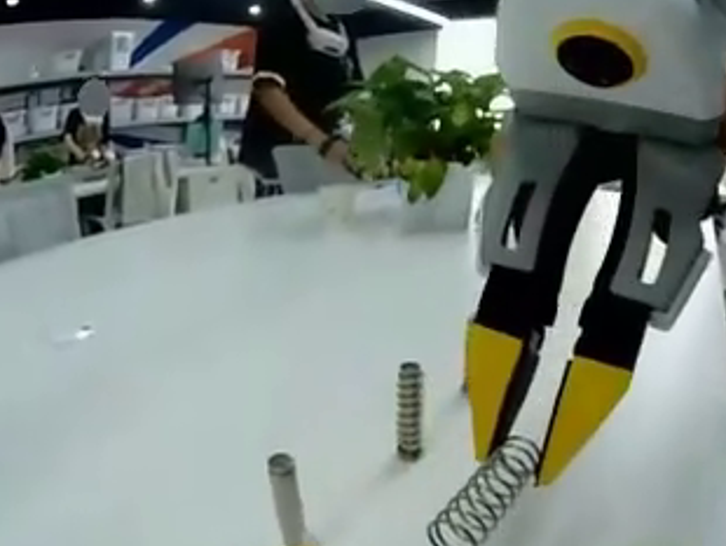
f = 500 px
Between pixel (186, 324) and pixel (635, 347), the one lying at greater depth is pixel (186, 324).
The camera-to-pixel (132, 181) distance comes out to 252.3 cm.
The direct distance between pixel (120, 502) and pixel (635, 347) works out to 27.0 cm.
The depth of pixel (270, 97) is 142.4 cm.
